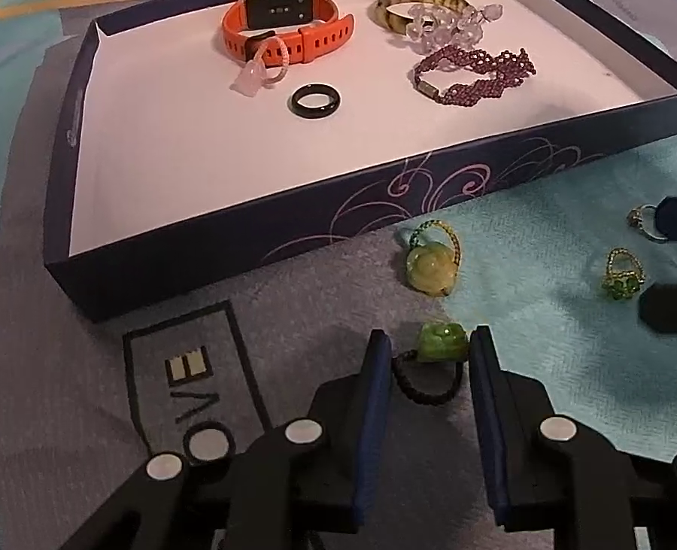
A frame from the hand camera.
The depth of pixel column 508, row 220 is 0.162 meters.
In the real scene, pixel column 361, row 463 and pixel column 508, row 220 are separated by 0.115 meters, point to point.
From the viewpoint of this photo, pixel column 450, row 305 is 0.144 meters away.
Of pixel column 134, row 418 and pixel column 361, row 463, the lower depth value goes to pixel column 361, row 463.
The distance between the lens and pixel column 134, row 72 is 0.224 meters.
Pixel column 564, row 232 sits 0.158 meters from the camera.
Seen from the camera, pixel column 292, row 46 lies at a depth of 0.209 meters.
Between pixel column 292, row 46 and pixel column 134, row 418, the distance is 0.180 meters.
